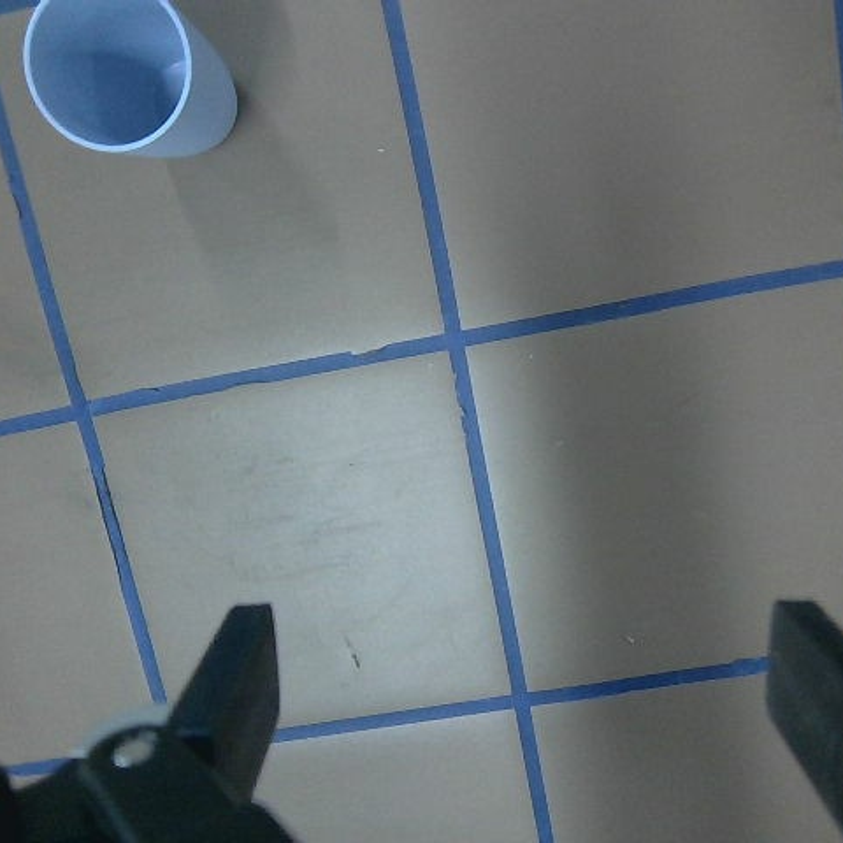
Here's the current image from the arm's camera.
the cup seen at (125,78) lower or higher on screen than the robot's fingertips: Higher.
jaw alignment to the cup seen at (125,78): Left: 8 inches and up: 6 inches.
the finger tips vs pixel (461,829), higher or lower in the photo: Higher.
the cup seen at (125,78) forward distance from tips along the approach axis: 13 inches.
